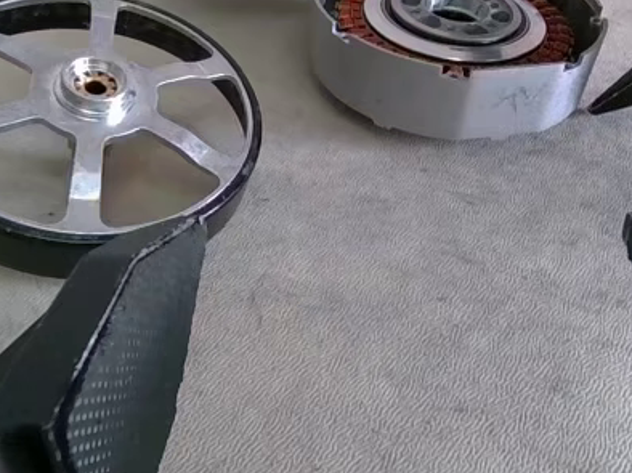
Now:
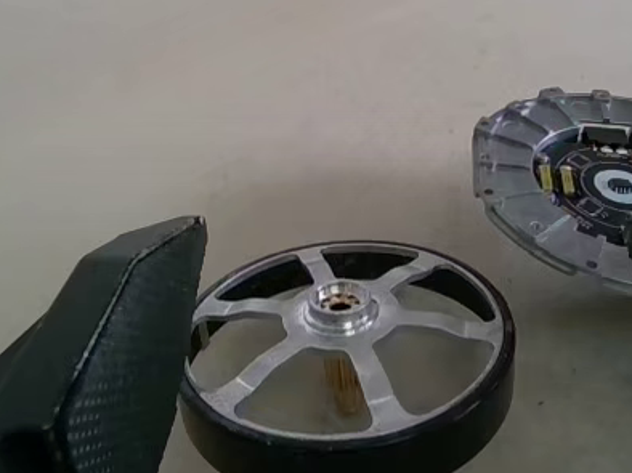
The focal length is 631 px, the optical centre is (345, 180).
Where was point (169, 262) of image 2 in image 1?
on the gripper
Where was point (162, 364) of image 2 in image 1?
on the gripper
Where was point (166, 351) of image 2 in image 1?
on the gripper
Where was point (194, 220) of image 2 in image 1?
on the gripper
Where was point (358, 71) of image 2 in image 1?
out of view
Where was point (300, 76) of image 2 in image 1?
out of view
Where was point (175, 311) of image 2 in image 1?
on the gripper
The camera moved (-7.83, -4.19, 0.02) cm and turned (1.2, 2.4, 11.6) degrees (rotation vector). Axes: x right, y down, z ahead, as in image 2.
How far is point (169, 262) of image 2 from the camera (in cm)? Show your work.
Match in image 1: it moves with the camera, so can't triangulate
Depth by eye: about 8.7 cm
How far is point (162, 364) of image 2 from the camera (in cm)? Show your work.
Match in image 1: it moves with the camera, so can't triangulate
Depth by eye: about 8.1 cm
